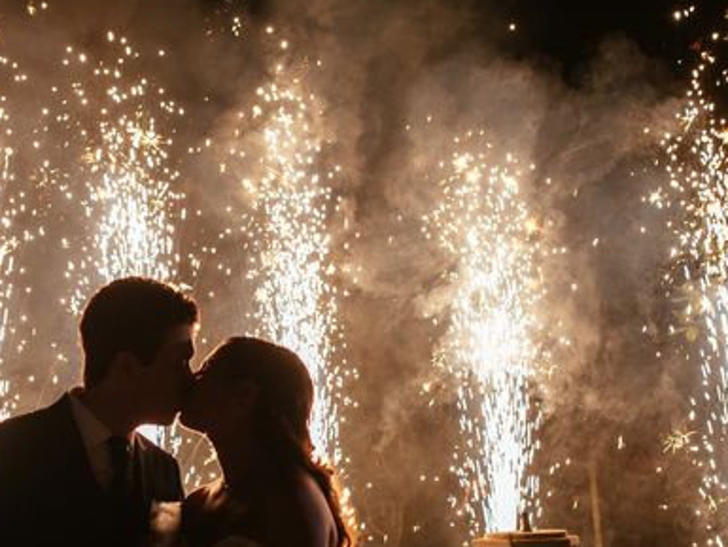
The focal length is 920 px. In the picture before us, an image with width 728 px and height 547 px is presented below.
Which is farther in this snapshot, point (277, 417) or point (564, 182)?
point (564, 182)

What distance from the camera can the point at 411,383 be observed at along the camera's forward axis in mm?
22152

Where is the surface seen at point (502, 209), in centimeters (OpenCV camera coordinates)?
(249, -115, 1667)

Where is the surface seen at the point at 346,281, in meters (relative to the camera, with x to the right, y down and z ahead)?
(-0.39, 0.18, 21.11)

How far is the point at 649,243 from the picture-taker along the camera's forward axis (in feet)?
72.4

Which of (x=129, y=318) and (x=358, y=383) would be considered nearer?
(x=129, y=318)

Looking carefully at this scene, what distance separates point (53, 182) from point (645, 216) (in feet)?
43.1

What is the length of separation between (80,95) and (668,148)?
1223 centimetres

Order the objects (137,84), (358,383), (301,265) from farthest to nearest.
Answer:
1. (358,383)
2. (301,265)
3. (137,84)

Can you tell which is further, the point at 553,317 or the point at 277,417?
the point at 553,317

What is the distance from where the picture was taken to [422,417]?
24377 millimetres

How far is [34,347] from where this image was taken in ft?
67.8

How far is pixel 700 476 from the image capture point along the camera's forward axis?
2245 centimetres

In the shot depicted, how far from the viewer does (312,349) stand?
55.4 ft

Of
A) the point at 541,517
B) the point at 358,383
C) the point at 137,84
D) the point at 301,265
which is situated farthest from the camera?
the point at 541,517

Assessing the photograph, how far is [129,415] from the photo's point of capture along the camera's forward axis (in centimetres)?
329

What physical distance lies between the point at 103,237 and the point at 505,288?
699cm

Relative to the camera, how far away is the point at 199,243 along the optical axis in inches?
801

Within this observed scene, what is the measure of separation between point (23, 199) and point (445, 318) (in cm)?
960

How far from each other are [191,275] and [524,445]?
10.3 m

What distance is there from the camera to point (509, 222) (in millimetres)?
16654

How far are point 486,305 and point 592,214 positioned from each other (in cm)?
637

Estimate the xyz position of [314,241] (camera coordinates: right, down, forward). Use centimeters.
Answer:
(-101, -65, 1892)
